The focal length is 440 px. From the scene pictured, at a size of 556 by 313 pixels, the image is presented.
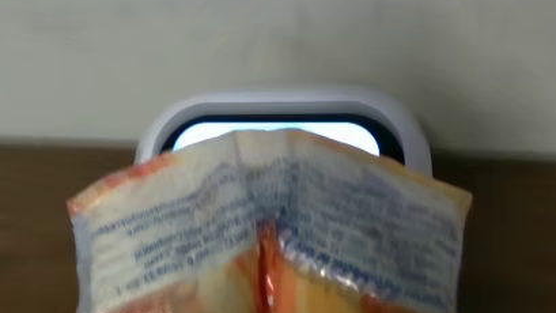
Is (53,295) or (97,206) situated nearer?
(97,206)

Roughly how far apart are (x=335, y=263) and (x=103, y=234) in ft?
0.131

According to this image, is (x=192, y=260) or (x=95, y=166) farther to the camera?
(x=95, y=166)

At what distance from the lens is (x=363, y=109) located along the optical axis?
0.454 feet

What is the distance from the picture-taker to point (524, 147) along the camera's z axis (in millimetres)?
218

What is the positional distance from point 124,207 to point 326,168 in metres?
0.036

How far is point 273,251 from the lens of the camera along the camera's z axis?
0.238 feet

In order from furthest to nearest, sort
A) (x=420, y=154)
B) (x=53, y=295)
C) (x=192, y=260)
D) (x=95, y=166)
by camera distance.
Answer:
1. (x=95, y=166)
2. (x=53, y=295)
3. (x=420, y=154)
4. (x=192, y=260)

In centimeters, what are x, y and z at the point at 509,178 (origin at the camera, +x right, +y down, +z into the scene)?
(11.0, 1.1, 21.3)

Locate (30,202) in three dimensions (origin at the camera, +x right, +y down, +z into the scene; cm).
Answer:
(-14.0, 2.6, 24.6)

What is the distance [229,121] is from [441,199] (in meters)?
0.081

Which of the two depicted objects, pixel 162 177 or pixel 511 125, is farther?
pixel 511 125

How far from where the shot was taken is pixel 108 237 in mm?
76

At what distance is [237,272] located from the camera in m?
0.072

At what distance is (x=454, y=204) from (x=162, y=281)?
0.054 metres

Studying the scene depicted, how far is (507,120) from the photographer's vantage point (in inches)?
8.20

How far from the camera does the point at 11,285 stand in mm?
215

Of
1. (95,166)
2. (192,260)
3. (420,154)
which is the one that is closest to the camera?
(192,260)

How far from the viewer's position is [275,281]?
0.240ft

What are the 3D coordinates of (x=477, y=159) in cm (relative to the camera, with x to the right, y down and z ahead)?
(10.0, 0.2, 22.2)

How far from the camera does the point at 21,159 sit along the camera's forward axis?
268 mm
